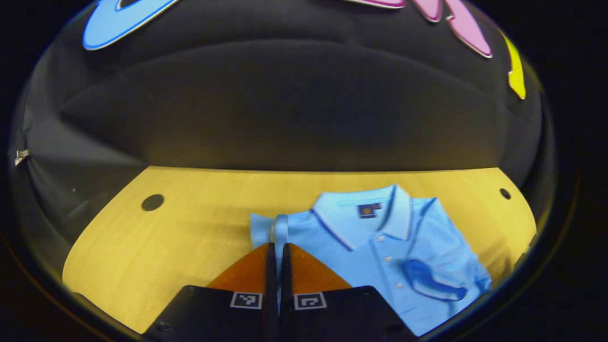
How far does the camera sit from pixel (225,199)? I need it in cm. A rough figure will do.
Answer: The camera is 28 cm from pixel (225,199).
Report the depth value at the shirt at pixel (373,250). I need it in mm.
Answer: Somewhere near 203 mm.
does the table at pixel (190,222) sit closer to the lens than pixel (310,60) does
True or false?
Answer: False.
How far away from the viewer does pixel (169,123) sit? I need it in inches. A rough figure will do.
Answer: Roughly 9 in from the viewpoint.
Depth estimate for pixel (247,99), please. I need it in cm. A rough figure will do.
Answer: It's roughly 21 cm from the lens.
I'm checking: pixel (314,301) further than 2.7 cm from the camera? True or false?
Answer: True.
